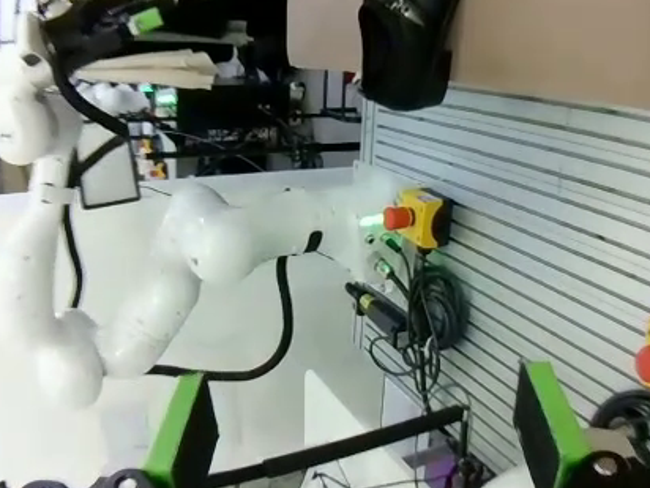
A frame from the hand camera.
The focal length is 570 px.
How much is the distance from point x=0, y=427 to point x=117, y=195?
[a] 34.1 centimetres [b] 66.7 centimetres
b
Is point x=384, y=56 nearer than 80 centimetres to the camera or not?
[a] Yes [b] No
a
Which one is more in the foreground, point x=117, y=195 or point x=639, y=138?
[a] point x=117, y=195 [b] point x=639, y=138
b
Roughly how far is point x=410, y=114 from point x=598, y=305 in the actual scene?
[a] 28.6 centimetres [b] 48.0 centimetres
b
Quick check: how far is point x=639, y=138 from point x=456, y=63?
[a] 10.5 centimetres [b] 23.0 centimetres [c] 50.3 centimetres [d] 4.8 centimetres
b
Say how much deeper point x=0, y=427 sits than point x=598, y=305.
[a] 55.0 centimetres [b] 120.3 centimetres [c] 25.1 centimetres
a
